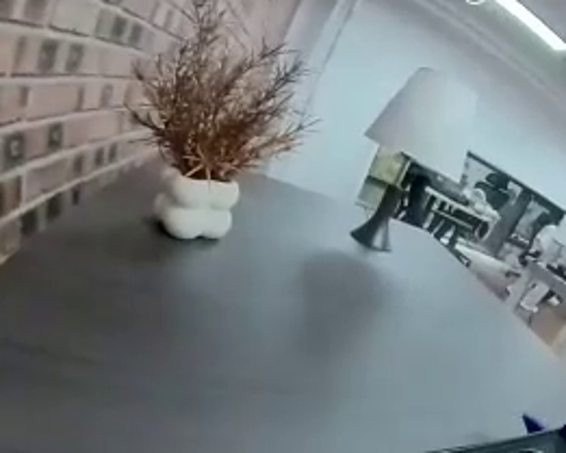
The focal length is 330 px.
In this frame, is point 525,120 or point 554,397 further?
point 525,120

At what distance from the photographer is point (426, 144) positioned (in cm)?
55.1

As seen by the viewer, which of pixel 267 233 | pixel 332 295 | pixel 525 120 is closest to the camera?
pixel 332 295

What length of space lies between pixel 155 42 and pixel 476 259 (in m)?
3.797

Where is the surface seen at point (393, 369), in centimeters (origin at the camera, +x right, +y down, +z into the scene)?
(11.0, 15.1, 31.2)

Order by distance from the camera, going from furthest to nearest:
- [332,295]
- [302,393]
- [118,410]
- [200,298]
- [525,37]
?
[525,37] > [332,295] > [200,298] > [302,393] > [118,410]

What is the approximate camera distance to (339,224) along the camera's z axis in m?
0.761

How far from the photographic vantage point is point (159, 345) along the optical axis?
0.907ft

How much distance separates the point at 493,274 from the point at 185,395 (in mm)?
3942

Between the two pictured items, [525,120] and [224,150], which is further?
[525,120]

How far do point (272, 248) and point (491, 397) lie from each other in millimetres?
378

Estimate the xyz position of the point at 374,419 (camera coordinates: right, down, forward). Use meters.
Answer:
(0.068, 0.163, 0.240)

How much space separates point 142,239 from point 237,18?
4.239ft

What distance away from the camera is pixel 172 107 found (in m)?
0.388

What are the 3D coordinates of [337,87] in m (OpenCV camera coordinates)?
(0.478, -1.427, 3.361)

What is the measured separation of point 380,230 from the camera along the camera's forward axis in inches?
26.68

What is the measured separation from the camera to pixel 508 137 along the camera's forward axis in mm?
3313

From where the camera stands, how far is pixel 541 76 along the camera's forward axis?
2694 millimetres

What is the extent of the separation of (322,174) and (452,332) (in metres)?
3.296

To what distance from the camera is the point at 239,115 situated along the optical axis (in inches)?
16.06

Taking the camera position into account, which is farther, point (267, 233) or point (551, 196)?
point (551, 196)

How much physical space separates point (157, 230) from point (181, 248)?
0.053m

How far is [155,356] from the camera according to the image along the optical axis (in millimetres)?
263
